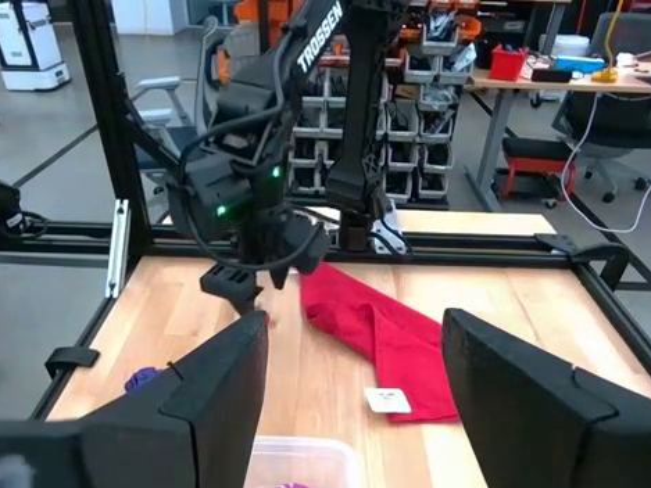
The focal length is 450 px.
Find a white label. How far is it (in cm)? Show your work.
Position in the image: (386, 399)
Opposite edges: (368, 400), (407, 400)
Size in the image = 407 - 368 = 39 px
Real size ≈ 4.7 cm
Depth = focal length · real size / size in the image = 450 · 4.7 / 39 = 54.2 cm
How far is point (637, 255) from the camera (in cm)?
225.7
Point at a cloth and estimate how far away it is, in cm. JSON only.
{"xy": [386, 332], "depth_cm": 58.9}
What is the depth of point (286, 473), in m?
0.433
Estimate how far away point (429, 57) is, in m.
2.027
